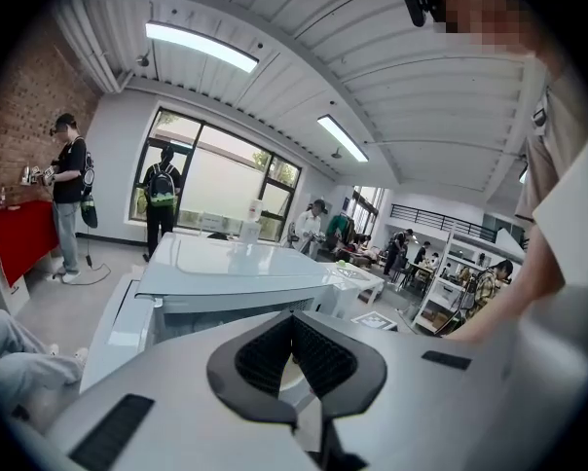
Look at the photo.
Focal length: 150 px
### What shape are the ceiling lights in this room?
They are long, narrow rectangular strips.

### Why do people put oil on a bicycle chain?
Oil reduces friction and wear and helps keep the chain from rusting.

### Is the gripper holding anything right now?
Nothing that I can see.

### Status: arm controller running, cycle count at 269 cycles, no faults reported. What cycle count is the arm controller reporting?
269 cycles

### Tell me the distance from the viewpoint to the spot at pixel (216, 197). Give it in feet. Roughly is fine.
Looking through the camera, the spot at pixel (216, 197) is about 9 feet away.

### How far into the scene is the spot at pixel (340, 134), counting from the camera (feet)? Roughly is fine.
The distance between the lens and the spot at pixel (340, 134) is 6 feet.

### I need to know: is the spot at pixel (280, 208) over 5 feet from the camera? True or false?
true

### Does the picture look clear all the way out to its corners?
No, the corners fade to black and the nearest surfaces at the edges look blurry.

### The spot at pixel (337, 248): more than 7.9 feet from the lens or not? True or false?
true

